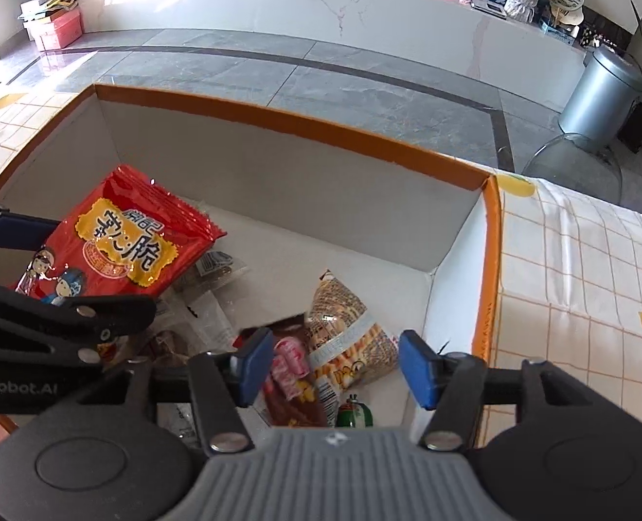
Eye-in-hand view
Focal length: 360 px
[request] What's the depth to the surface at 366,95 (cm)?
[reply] Roughly 111 centimetres
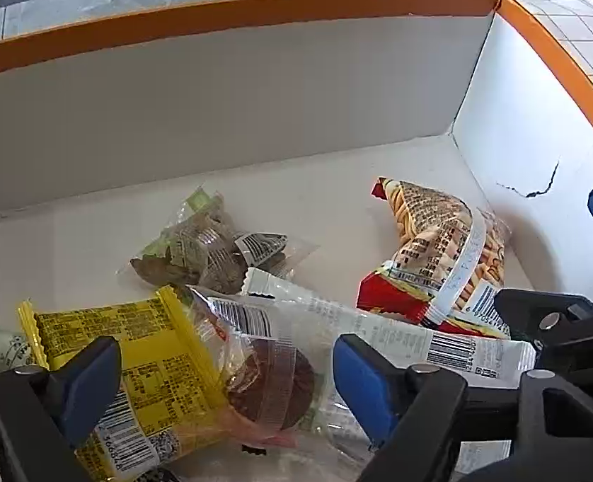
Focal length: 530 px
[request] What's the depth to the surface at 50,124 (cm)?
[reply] Roughly 23 centimetres
